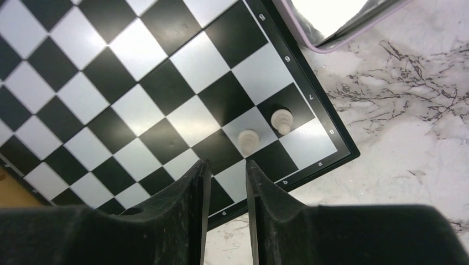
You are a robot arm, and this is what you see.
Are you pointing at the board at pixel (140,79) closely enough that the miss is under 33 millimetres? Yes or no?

no

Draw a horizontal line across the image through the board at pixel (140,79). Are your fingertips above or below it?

In the image, the fingertips are below the board at pixel (140,79).

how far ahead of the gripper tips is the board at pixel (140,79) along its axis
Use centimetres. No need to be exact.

Still 6 centimetres.

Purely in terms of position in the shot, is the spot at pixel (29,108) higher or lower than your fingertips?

The spot at pixel (29,108) is higher in the shot.

